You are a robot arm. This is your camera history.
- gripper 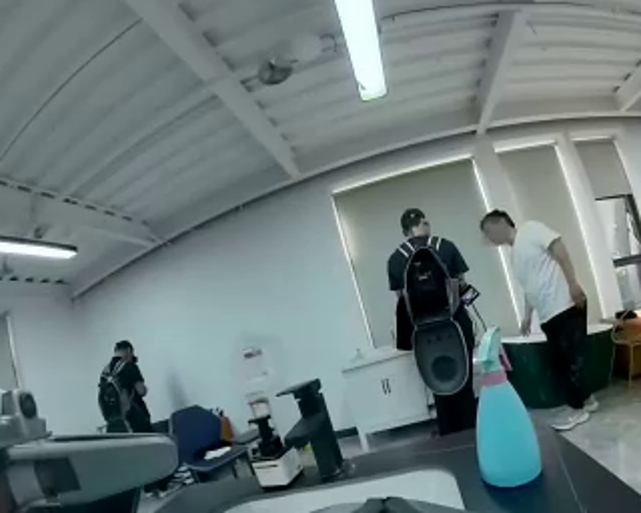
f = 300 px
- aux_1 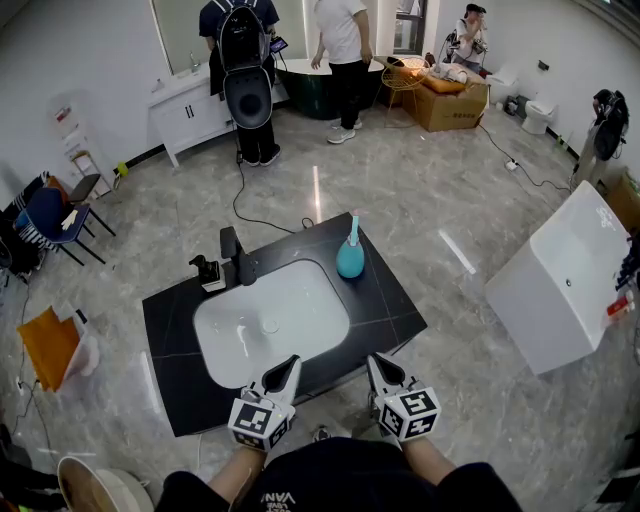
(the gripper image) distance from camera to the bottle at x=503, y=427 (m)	0.28
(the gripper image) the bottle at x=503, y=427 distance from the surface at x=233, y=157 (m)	3.16
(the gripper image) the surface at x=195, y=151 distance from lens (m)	2.79
